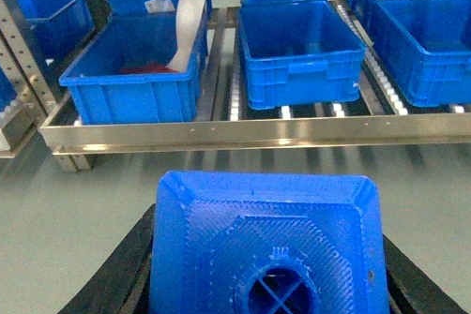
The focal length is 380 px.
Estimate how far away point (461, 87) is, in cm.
100.5
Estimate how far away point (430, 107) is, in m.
1.102
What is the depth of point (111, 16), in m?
1.418
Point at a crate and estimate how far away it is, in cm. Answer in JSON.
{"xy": [297, 48], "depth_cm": 140.7}
